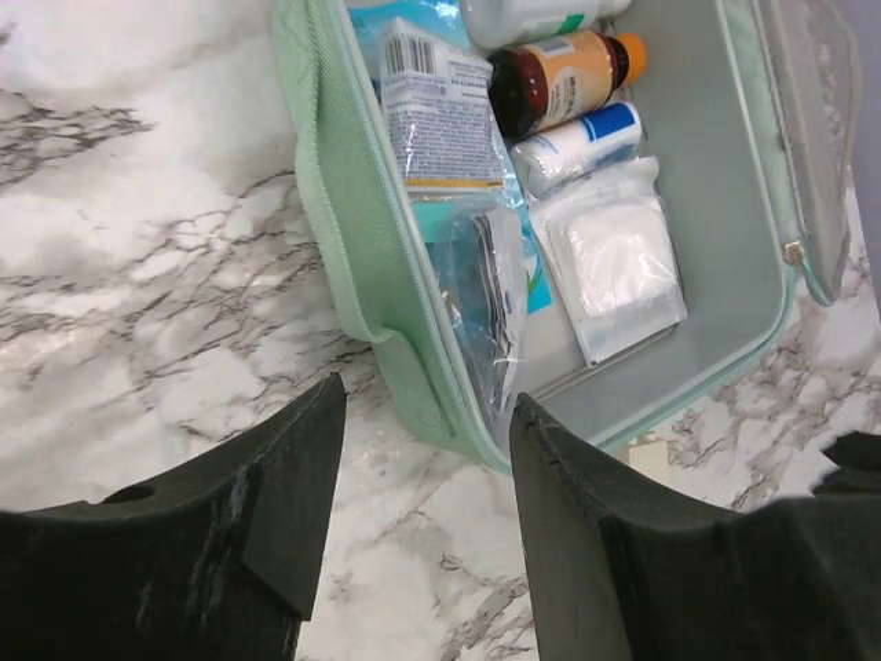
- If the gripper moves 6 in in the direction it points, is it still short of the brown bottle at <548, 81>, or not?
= yes
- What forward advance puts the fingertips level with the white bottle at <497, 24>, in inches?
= 9
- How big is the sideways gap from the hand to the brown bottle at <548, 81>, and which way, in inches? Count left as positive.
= -2
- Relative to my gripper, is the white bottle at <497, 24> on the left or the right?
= right
